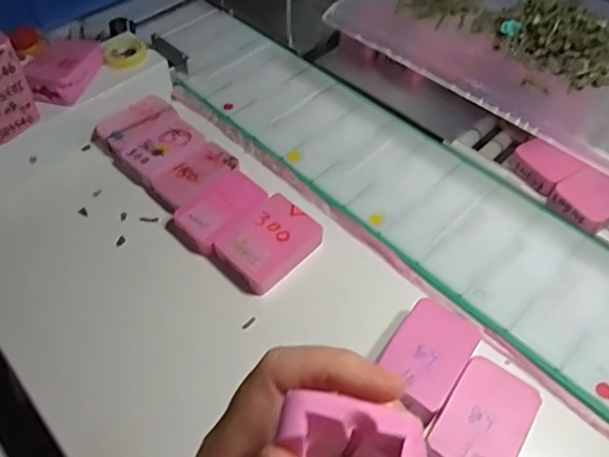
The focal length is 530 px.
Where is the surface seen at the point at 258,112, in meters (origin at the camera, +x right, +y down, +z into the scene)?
(-0.046, -0.114, 0.505)

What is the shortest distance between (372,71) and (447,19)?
125 mm

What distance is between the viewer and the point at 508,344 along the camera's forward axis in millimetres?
381

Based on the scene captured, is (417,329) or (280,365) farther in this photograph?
(417,329)

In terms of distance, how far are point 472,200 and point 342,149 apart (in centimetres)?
12.0

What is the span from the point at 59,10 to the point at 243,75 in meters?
0.244

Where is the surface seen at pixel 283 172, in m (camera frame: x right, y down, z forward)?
(-0.020, -0.051, 0.469)

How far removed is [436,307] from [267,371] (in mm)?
211

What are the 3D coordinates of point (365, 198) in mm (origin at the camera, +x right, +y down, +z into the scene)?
(50, -26, 445)

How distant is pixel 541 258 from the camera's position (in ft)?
1.357

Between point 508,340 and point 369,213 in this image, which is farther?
point 369,213

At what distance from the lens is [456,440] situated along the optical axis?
323mm

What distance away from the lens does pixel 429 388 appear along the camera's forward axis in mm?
338

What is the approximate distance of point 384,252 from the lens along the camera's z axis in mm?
420

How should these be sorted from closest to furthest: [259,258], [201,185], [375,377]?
[375,377] < [259,258] < [201,185]

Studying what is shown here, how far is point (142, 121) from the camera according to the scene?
480 mm

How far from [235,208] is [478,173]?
0.217 metres

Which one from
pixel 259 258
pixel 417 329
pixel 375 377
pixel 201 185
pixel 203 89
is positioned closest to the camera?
pixel 375 377

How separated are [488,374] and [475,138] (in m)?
0.240

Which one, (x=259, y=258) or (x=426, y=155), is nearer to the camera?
(x=259, y=258)

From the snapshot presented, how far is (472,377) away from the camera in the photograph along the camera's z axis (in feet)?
1.134

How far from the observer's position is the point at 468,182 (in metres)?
0.461

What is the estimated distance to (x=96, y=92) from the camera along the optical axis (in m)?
0.475
